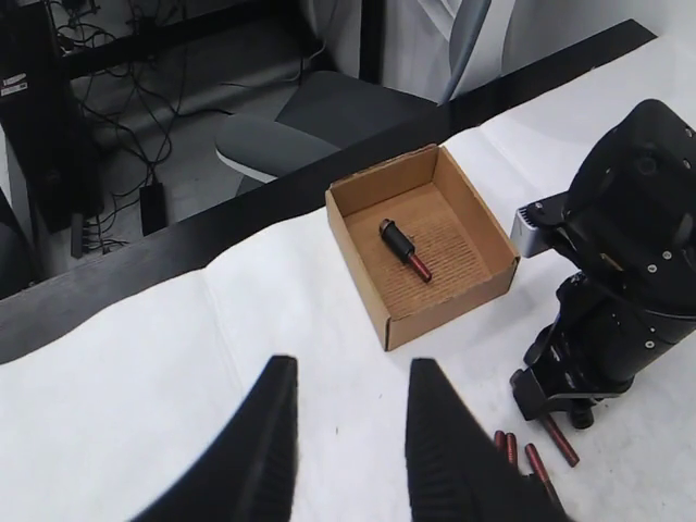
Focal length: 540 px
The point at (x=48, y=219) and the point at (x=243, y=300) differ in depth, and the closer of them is the point at (x=243, y=300).
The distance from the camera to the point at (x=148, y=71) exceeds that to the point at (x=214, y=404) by 150.0 centimetres.
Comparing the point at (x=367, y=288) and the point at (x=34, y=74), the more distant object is the point at (x=34, y=74).
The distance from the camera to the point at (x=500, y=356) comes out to 48.1 centimetres.
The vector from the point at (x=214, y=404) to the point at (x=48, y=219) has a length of 124.8 centimetres.
